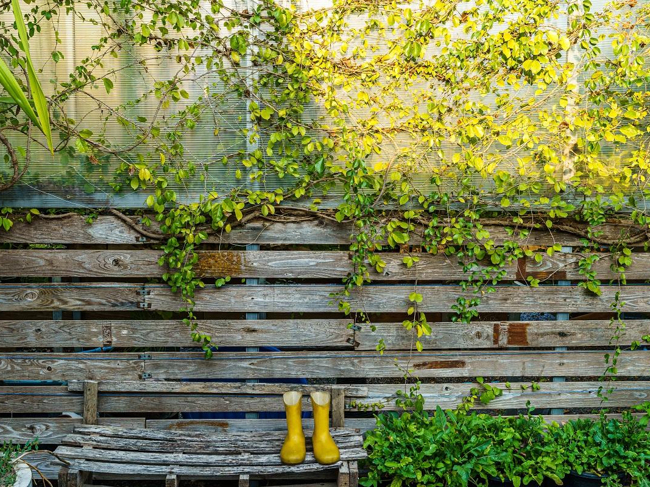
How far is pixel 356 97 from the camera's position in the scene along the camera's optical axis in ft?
8.70

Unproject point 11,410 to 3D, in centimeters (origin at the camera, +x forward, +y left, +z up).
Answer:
(271, 164, -87)

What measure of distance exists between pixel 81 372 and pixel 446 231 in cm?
204

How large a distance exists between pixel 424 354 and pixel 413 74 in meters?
1.47

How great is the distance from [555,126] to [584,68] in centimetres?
33

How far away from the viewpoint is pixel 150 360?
2.70 meters

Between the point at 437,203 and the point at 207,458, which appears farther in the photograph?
the point at 437,203

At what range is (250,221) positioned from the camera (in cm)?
267

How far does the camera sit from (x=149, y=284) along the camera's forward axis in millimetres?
2675

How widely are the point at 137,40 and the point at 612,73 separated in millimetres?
2369

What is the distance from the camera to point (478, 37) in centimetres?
254

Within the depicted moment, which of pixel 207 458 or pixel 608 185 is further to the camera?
pixel 608 185

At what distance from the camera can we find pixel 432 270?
8.94 ft

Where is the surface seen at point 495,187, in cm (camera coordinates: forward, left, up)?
(272, -90, 29)

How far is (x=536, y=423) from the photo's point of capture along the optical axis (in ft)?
8.44

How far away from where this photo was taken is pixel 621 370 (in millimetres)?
2835

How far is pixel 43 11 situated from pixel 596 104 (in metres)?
2.83

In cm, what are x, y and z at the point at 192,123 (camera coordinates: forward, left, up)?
(260, 67, 60)

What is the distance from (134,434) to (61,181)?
132 cm

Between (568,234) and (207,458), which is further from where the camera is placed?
(568,234)

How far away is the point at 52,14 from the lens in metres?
2.59
